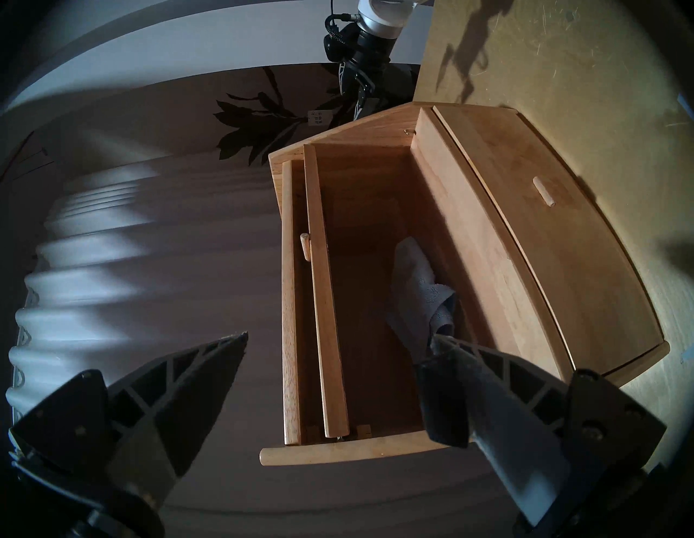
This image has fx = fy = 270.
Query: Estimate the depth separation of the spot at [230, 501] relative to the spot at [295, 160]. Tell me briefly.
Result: Depth difference is 13.8 inches.
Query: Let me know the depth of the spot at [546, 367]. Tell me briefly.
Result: Close to 7.1 inches.
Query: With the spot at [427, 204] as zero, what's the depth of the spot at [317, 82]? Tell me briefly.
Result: By about 41.8 inches.
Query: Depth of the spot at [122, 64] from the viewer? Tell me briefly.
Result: Roughly 28.4 inches from the viewpoint.
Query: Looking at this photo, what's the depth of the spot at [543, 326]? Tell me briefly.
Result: The depth is 7.4 inches.
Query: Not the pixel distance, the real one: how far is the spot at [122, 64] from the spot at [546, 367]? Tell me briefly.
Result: About 54.2 inches.
